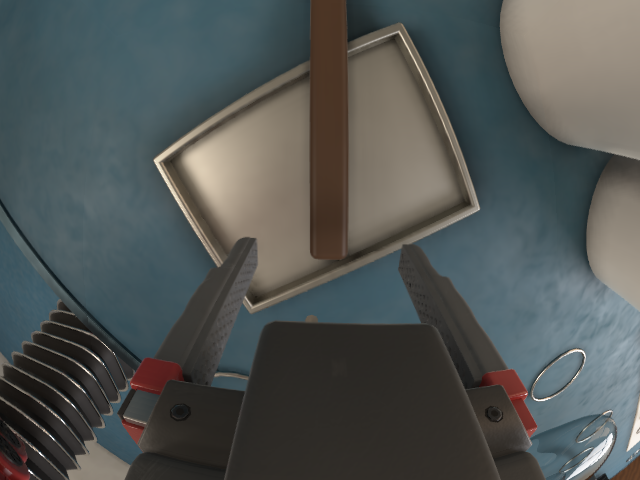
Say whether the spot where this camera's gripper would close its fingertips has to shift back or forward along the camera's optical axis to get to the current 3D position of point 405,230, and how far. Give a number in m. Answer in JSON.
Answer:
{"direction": "forward", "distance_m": 0.078}

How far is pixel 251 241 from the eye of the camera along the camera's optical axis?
159 millimetres

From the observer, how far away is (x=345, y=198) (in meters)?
0.195

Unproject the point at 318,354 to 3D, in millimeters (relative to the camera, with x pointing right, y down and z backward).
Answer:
(0, 17, -42)

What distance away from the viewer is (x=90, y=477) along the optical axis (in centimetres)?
159.1

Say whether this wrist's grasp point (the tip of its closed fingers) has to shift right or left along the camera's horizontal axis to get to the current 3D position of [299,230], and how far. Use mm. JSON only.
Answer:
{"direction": "left", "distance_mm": 22}

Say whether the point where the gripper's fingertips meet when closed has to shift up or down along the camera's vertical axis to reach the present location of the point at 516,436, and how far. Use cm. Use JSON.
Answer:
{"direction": "down", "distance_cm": 3.3}

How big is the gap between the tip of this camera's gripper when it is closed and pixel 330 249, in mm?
32

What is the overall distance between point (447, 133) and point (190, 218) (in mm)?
215

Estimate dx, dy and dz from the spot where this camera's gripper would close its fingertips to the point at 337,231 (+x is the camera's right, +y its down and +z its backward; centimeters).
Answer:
(0.6, -1.4, -3.0)

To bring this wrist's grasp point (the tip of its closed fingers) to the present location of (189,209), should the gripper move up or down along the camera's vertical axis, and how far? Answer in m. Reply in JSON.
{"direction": "up", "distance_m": 0.033}

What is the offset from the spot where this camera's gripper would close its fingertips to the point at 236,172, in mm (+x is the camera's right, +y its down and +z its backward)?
(-73, -63, -67)

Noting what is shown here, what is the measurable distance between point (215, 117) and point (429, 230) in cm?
18.9

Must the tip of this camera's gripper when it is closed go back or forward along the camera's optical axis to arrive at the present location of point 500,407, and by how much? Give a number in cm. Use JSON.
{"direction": "back", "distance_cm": 11.6}

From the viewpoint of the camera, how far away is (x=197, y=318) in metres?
0.095

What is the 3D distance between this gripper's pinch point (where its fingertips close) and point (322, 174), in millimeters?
56

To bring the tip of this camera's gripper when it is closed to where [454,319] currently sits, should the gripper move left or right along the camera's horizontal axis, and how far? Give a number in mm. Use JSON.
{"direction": "right", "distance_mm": 44}

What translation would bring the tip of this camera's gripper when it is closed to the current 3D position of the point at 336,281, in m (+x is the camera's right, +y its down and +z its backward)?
(0.010, 0.031, -0.112)

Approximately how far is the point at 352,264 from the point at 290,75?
154mm

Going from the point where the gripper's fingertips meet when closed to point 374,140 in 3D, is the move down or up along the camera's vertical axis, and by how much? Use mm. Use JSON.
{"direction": "up", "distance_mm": 86}
